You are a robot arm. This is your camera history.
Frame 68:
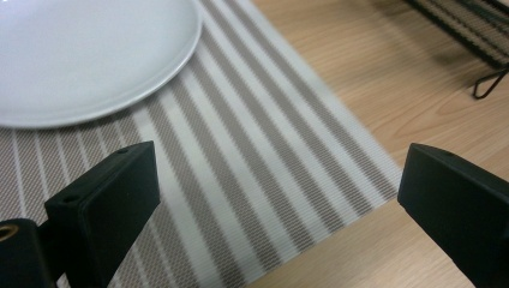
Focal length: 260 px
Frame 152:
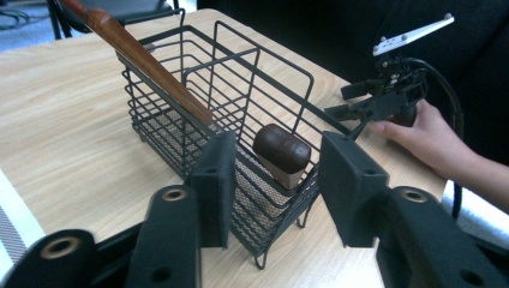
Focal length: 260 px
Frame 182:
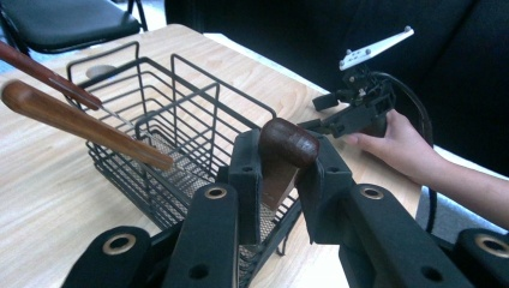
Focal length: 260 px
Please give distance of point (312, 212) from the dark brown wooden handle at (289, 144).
The straight-line distance between point (312, 212) and the dark brown wooden handle at (289, 144) is 2.3 cm.
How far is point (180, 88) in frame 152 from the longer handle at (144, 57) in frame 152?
As the crow flies, point (180, 88) in frame 152 to the longer handle at (144, 57) in frame 152 is 3.1 cm.
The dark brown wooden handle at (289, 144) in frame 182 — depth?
From the lens, the dark brown wooden handle at (289, 144) in frame 182 is about 8.4 cm away.
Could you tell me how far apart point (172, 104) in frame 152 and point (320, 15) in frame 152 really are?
Straight-line distance, point (172, 104) in frame 152 to point (320, 15) in frame 152: 125.5 cm.
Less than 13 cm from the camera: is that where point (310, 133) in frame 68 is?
no
